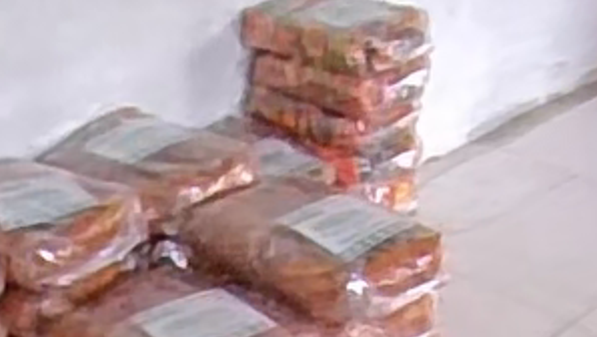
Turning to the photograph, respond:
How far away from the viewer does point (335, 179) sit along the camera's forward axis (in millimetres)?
1408

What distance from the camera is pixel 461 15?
188.9 cm

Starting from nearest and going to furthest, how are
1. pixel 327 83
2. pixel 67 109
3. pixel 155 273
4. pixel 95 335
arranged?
pixel 95 335
pixel 155 273
pixel 67 109
pixel 327 83

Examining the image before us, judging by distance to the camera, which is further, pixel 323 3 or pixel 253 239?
pixel 323 3

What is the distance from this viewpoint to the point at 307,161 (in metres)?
1.393

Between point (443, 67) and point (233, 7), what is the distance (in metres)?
0.546

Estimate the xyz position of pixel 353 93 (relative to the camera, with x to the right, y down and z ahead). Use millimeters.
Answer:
(68, -93, 1427)

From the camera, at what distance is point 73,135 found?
51.72 inches

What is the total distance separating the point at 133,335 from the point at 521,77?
3.969 ft

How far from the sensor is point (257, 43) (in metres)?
1.511

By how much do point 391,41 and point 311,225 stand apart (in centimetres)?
37.9

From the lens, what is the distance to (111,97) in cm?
134.5

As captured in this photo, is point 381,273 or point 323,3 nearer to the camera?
point 381,273

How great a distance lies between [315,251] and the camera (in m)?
1.068

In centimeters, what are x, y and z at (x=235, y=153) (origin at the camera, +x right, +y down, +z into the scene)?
(-6.7, -1.6, 123.5)

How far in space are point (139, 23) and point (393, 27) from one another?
314 mm

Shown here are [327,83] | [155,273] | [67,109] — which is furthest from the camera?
[327,83]

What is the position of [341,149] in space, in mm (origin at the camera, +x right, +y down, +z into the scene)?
(54, -24, 1459)

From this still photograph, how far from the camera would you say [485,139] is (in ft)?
6.554

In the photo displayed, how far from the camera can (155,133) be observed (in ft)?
4.429

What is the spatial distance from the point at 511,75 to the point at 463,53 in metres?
0.158

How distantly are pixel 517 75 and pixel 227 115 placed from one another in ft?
2.375

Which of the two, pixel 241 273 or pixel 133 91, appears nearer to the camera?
pixel 241 273
